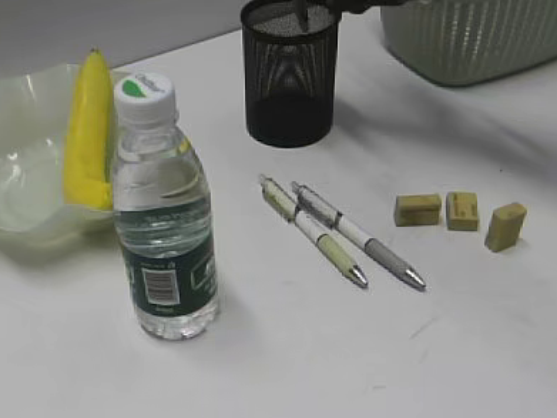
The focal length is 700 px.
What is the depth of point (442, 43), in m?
0.634
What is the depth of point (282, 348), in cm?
45.9
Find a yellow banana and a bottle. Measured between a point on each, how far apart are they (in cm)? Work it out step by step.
Yellow banana: pixel (86, 184), depth ≈ 52.3 cm
Bottle: pixel (161, 194), depth ≈ 38.7 cm
Gap across the image ≈ 7.5 cm
Depth gap = 52.3 − 38.7 = 13.6 cm
Total distance = √(gap across the image² + depth gap²) = √(7.5² + 13.6²) = 15.5 cm
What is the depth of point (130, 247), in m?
0.414
